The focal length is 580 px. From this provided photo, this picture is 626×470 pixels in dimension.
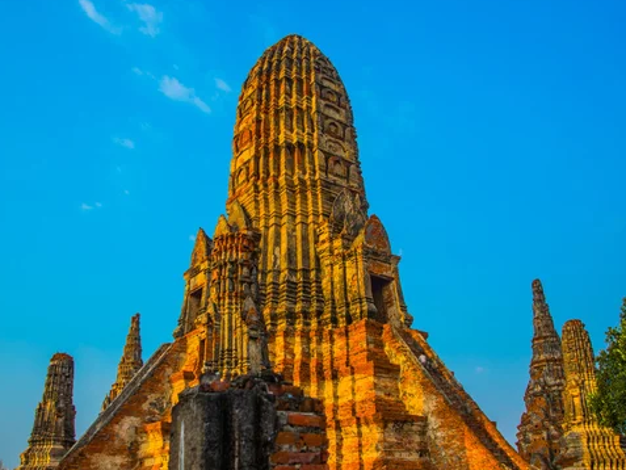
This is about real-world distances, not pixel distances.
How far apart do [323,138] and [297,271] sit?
273 inches

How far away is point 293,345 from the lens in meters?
18.6

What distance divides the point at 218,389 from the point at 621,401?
14.7m

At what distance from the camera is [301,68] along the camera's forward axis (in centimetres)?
2674

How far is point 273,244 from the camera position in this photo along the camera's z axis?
71.1ft

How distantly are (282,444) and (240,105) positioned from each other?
25.2 m

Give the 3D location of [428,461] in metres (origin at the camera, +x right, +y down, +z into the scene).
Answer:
(3.04, 5.96, 15.37)

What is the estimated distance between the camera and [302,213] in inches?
881

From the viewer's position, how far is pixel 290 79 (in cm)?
2614

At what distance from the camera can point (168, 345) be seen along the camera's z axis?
69.9 feet

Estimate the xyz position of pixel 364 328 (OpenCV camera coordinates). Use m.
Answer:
(1.54, 2.84, 17.66)

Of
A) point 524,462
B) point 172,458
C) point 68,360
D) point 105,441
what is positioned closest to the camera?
point 172,458

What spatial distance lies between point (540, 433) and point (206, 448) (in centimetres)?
2400

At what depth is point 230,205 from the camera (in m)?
25.0

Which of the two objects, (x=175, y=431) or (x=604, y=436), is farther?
(x=604, y=436)

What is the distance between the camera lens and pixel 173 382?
18334mm

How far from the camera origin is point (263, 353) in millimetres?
11350

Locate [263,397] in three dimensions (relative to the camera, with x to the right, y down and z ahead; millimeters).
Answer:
(-391, 1267, 4528)

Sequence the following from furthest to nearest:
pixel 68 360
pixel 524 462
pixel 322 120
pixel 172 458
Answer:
pixel 322 120
pixel 68 360
pixel 524 462
pixel 172 458

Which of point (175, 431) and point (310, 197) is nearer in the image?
point (175, 431)

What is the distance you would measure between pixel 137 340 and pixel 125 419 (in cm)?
913

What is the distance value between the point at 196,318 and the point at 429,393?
31.8ft

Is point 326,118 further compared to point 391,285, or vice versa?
point 326,118
